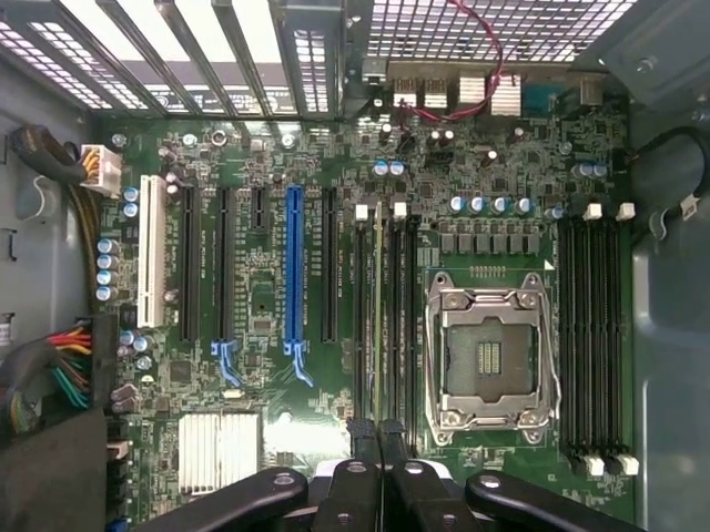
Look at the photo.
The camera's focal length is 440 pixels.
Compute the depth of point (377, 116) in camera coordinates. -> 26.6 centimetres
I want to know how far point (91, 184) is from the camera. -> 23.3 centimetres
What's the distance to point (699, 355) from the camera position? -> 22.2 centimetres
